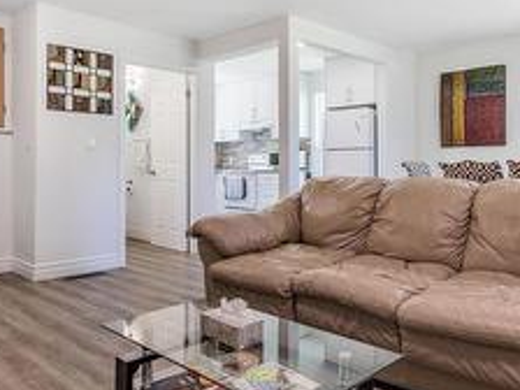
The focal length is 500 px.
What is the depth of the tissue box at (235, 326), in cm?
182.3
